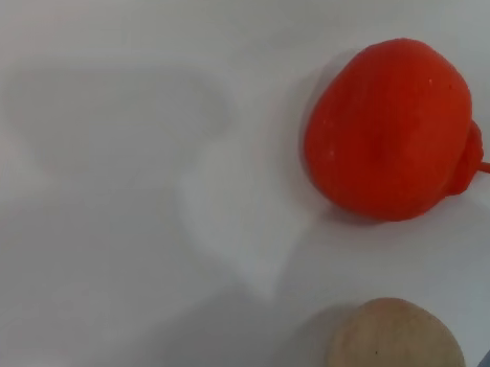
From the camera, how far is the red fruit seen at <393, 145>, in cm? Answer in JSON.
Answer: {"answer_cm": 27.0}
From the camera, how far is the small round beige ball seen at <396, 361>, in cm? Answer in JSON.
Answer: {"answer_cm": 26.3}
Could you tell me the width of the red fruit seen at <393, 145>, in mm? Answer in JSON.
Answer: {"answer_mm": 80}
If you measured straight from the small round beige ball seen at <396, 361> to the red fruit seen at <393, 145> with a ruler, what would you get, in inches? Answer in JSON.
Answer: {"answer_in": 3.5}
